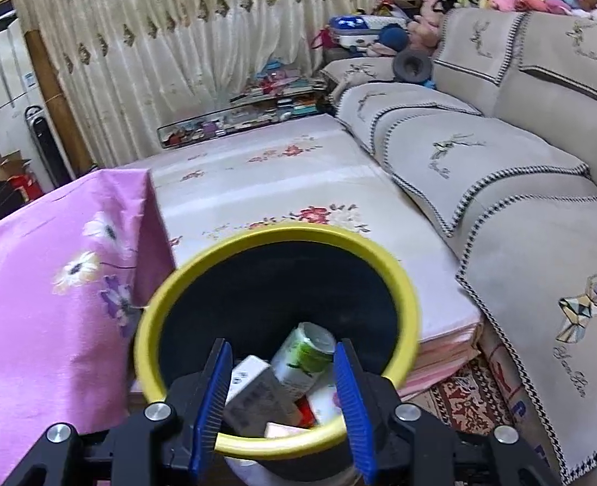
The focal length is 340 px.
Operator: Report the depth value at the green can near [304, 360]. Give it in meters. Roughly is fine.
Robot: Around 0.36 m.
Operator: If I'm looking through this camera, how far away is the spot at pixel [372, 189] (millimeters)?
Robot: Around 1321 mm.
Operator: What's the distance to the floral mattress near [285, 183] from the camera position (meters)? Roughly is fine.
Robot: Somewhere near 1.49 m.
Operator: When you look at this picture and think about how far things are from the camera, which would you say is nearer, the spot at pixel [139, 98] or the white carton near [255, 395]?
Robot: The white carton near [255, 395] is closer to the camera.
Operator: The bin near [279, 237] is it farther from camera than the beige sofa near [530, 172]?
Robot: no
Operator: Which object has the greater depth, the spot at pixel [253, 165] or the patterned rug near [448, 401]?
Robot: The spot at pixel [253, 165] is further.
